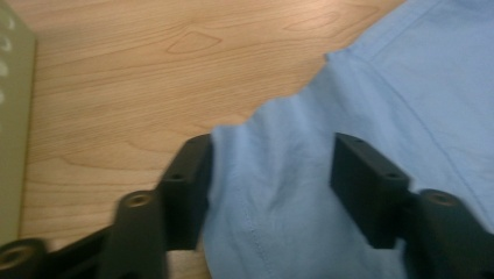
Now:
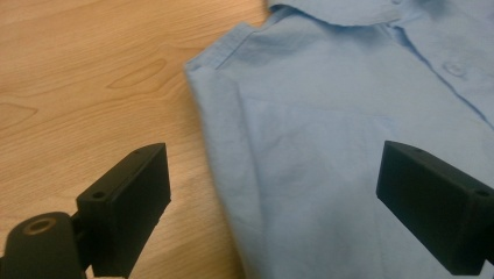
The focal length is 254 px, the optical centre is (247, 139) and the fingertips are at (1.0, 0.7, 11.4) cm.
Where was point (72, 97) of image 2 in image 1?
[252, 33]
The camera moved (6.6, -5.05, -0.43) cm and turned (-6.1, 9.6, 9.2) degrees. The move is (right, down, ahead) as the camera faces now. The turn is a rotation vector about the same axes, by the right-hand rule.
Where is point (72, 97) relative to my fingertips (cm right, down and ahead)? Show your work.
Match in image 1: (252, 33)
Lens distortion: small
With the camera's turn undone = (252, 33) rotated by (6.1, -9.6, -9.2) degrees = (188, 2)
Shift in x = 188 - 72 = 116 px
Pixels from centre = 188 - 247 = -59 px
Depth = (focal length * move right - pixels from centre * move ahead) / shift = (254 * 6.6 - (-59) * (-0.43)) / 116 = (1676.4 - 25.37) / 116 = 1651.03 / 116 = 14.2 cm
Right of the camera = (x - centre x) * depth / focal length = (72 - 247) * 14.2 / 254 = -9.8 cm
Down from the camera = (y - centre y) * depth / focal length = (97 - 139) * 14.2 / 254 = -2.3 cm
From the fingertips = (right, down, depth) - fingertips = (-9.8, -2.3, 14.2) - (1.0, 0.7, 11.4) = (-10.8, -3.0, 2.8) cm
Between the fingers? no
